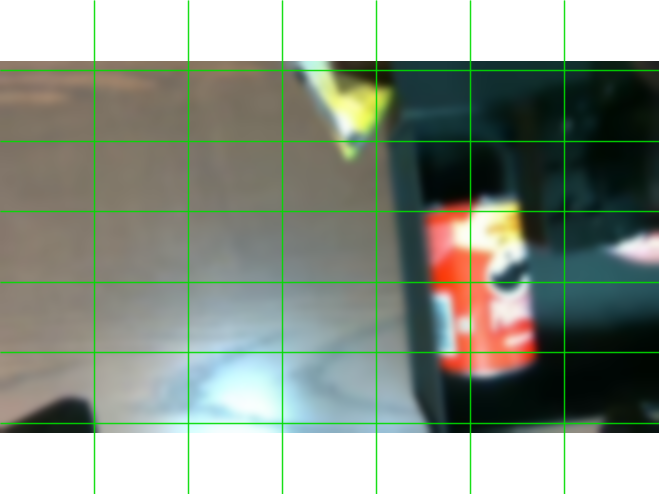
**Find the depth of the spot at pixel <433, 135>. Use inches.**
13.5

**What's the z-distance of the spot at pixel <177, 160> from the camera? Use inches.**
14.8

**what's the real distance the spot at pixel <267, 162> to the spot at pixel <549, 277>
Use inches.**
8.4

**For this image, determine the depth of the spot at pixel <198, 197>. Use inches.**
14.9

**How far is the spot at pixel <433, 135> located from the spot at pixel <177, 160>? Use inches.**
6.9

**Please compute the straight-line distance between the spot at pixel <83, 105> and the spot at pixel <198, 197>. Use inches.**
4.0

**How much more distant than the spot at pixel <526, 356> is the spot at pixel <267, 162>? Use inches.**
2.6

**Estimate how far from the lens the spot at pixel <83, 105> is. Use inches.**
14.7

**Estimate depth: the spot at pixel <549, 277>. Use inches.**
14.8

